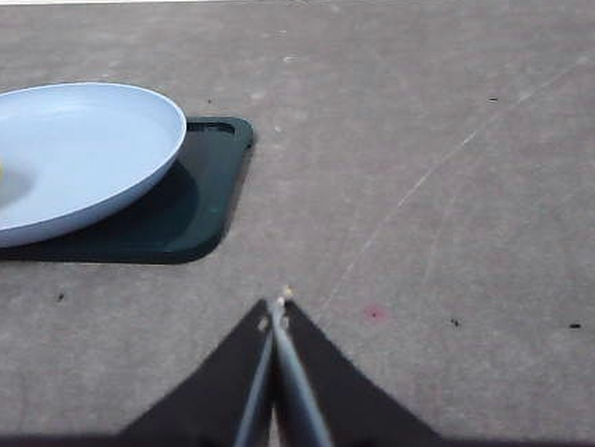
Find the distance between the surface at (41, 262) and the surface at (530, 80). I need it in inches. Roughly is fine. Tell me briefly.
The 3D distance between the surface at (41, 262) and the surface at (530, 80) comes to 16 in.
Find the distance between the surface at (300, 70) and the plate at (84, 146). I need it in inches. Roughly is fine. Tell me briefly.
The 3D distance between the surface at (300, 70) and the plate at (84, 146) comes to 8 in.
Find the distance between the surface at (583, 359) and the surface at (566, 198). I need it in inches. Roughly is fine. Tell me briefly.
The 3D distance between the surface at (583, 359) and the surface at (566, 198) comes to 5 in.
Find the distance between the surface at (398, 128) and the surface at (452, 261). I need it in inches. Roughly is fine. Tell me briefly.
The 3D distance between the surface at (398, 128) and the surface at (452, 261) comes to 6 in.
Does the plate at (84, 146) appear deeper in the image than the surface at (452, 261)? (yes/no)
yes
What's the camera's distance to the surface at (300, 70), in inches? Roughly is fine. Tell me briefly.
Along the camera's viewing axis, the surface at (300, 70) is 22 in out.
